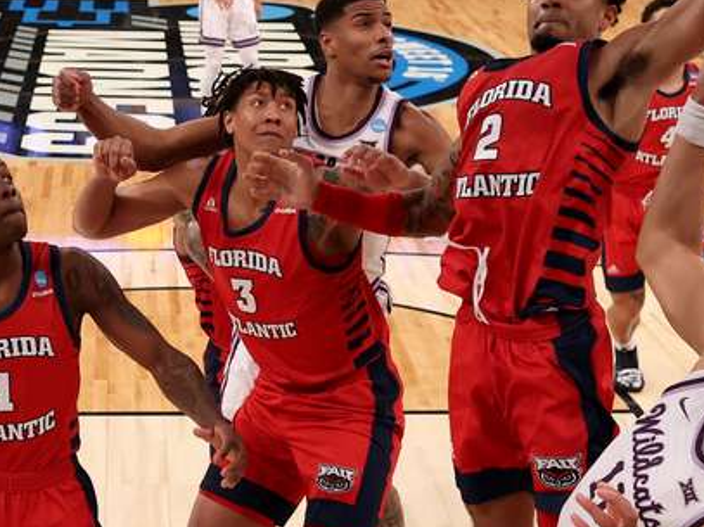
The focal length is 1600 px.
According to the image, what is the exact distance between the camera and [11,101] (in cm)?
1106

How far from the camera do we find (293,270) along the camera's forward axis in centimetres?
401

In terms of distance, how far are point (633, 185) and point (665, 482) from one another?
3.61 m

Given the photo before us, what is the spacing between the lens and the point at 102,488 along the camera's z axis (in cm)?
568

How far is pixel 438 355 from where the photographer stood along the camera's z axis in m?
6.93

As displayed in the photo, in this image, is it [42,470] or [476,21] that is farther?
[476,21]

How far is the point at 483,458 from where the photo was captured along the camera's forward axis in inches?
165

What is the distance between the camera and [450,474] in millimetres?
5827

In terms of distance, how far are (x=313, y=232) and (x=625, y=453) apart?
121 centimetres

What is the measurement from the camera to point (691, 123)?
3.36 meters

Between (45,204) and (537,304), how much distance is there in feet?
16.8

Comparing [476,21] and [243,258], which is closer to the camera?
[243,258]

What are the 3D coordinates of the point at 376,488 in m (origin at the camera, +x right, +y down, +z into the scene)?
(0.06, 0.56, 4.06)

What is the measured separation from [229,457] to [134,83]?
8.15 metres

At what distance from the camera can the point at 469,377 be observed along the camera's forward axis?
4.14 metres

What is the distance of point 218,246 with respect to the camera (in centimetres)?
406

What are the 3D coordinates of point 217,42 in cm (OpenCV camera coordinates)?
(-93, -153, 1096)

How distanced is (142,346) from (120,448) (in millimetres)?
2198

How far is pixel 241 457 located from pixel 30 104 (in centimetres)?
750

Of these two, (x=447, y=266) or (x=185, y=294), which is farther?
(x=185, y=294)

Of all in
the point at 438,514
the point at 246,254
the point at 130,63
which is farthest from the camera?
the point at 130,63

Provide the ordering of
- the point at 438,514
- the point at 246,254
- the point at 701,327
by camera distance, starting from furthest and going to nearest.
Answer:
the point at 438,514 > the point at 246,254 > the point at 701,327

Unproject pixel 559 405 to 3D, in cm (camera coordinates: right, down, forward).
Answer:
(52, 35, 404)
